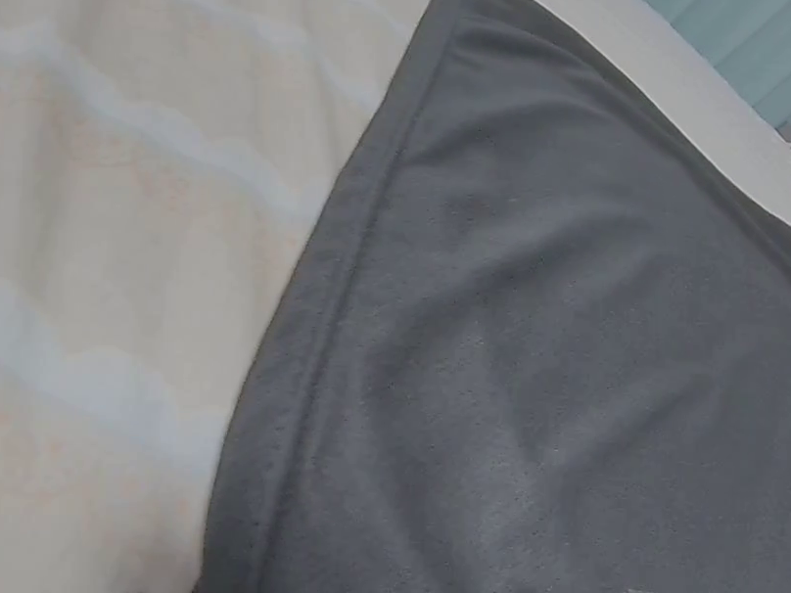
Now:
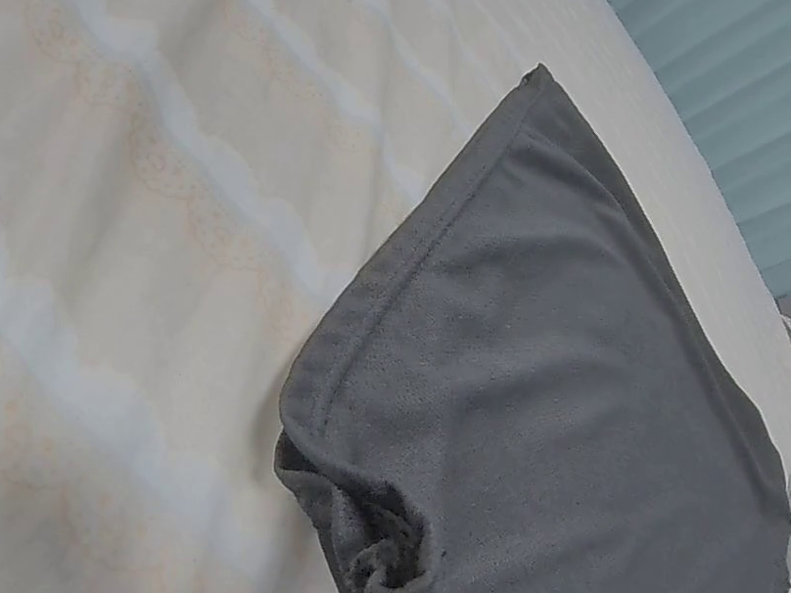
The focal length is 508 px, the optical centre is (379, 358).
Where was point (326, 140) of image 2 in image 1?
[259, 72]
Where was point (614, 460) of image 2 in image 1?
[670, 310]
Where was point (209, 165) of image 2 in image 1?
[144, 127]
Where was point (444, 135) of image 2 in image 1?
[382, 40]
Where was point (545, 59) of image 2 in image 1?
out of view
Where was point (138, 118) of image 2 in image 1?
[58, 106]
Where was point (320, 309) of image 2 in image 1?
[306, 229]
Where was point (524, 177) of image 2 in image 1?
[478, 59]
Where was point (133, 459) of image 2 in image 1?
[149, 432]
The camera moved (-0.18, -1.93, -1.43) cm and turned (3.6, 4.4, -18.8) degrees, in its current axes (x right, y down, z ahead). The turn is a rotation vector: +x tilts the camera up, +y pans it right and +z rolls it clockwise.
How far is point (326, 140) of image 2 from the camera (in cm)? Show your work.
In image 1: (259, 72)
Lens distortion: too large to triangulate
Depth by eye ≈ 18.0 cm
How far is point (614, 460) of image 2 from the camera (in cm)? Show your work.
In image 1: (670, 310)
Lens distortion: too large to triangulate
Depth by eye ≈ 25.5 cm
